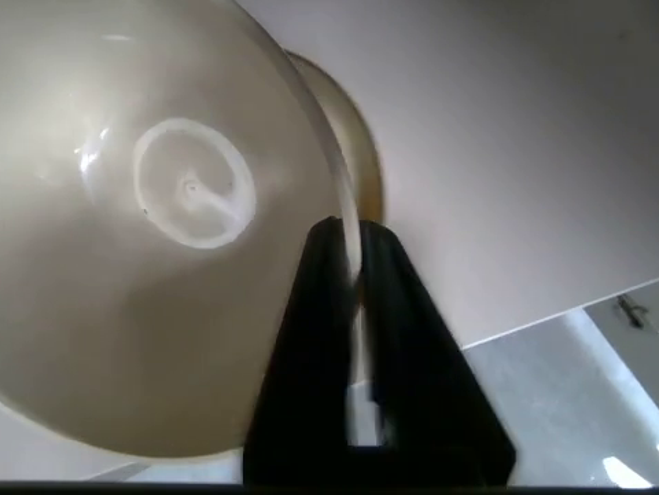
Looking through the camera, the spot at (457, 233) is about 7 in away.
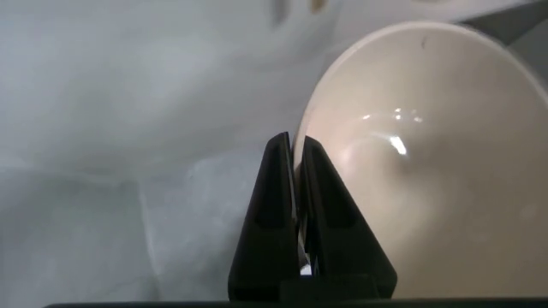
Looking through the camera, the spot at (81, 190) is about 19 in away.
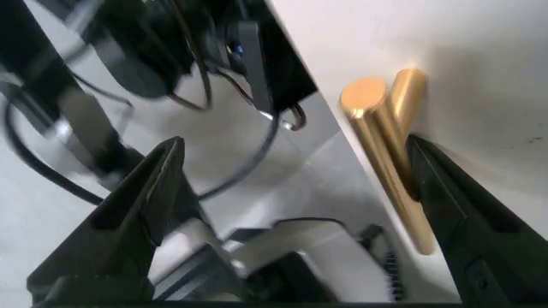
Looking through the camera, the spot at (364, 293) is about 26 in away.
